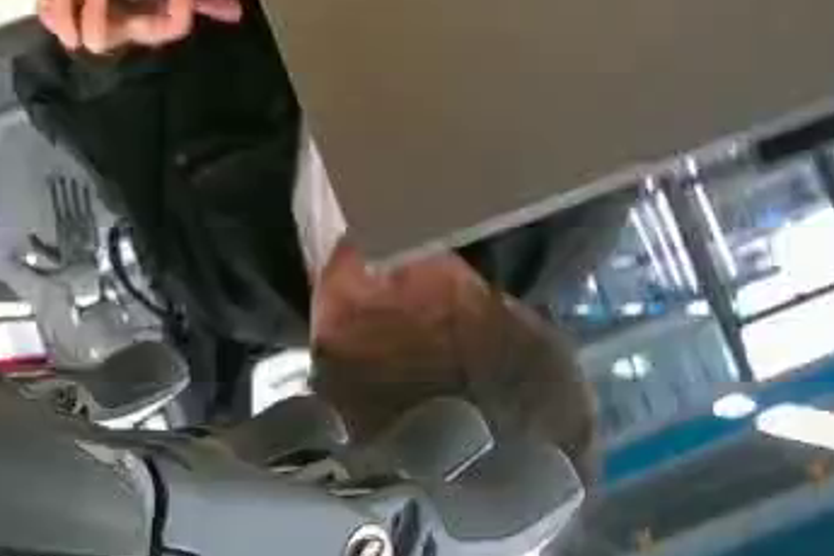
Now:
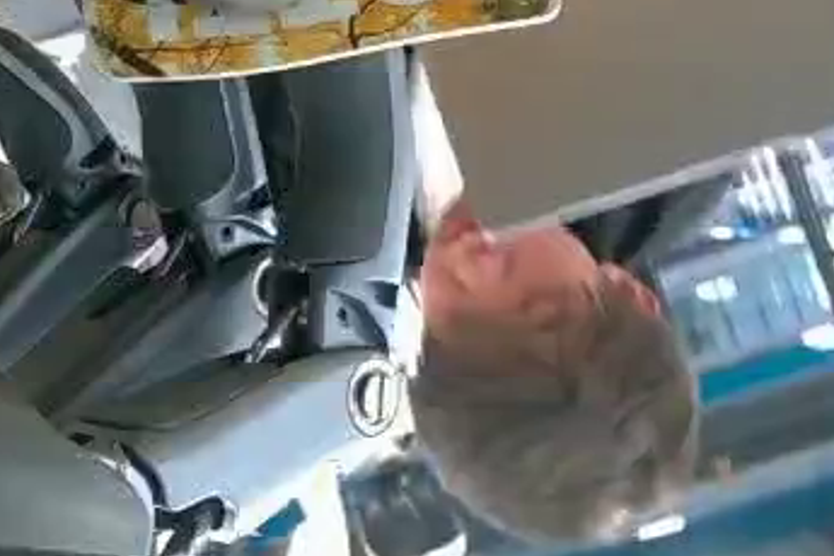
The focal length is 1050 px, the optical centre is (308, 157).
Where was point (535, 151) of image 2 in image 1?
[408, 186]
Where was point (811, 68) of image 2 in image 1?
[654, 104]
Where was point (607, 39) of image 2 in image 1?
[471, 83]
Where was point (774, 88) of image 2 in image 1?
[622, 122]
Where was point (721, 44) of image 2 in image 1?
[573, 85]
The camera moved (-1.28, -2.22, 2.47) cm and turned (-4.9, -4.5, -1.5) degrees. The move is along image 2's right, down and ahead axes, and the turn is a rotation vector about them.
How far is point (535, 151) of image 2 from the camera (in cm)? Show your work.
In image 1: (408, 186)
Lens distortion: small
Corrected for the turn = (408, 186) rotated by (4.9, 4.5, 1.5) degrees = (493, 100)
Parallax in y = 100 - 151 = -51 px
Pixels from centre = 100 - 157 = -57 px
Depth = (focal length × move down - pixels from centre × move ahead) / parallax = (1050 × (-2.22) - (-57) × 2.47) / (-51) = (-2331 - (-140.79)) / (-51) = -2190.21 / (-51) = 42.9 cm
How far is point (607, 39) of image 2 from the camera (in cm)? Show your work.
In image 1: (471, 83)
Lens distortion: small
Corrected for the turn = (471, 83) rotated by (4.9, 4.5, 1.5) degrees = (562, -4)
Parallax in x = 562 - 607 = -45 px
Pixels from centre = 562 - 308 = 254 px
Depth = (focal length × move right - pixels from centre × move ahead) / parallax = (1050 × (-1.28) - 254 × 2.47) / (-45) = (-1344 - 627.38) / (-45) = -1971.38 / (-45) = 43.8 cm
